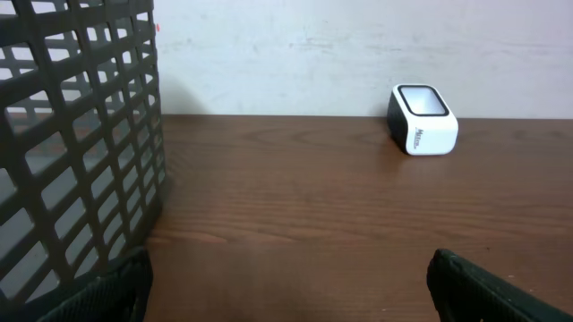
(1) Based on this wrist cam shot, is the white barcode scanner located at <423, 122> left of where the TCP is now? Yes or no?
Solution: No.
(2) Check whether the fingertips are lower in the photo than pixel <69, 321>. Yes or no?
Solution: No.
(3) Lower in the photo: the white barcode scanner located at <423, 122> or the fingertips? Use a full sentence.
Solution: In the photo, the fingertips appear lower than the white barcode scanner located at <423, 122>.
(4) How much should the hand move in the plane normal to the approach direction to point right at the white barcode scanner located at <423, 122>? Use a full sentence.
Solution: It's 21.5 centimeters to the right and 7.5 centimeters down in the gripper's frame.
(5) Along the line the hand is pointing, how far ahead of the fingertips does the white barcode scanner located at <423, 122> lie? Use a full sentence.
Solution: Measured along the approach axis, the fingertips are short of the white barcode scanner located at <423, 122> by 37.6 centimeters.
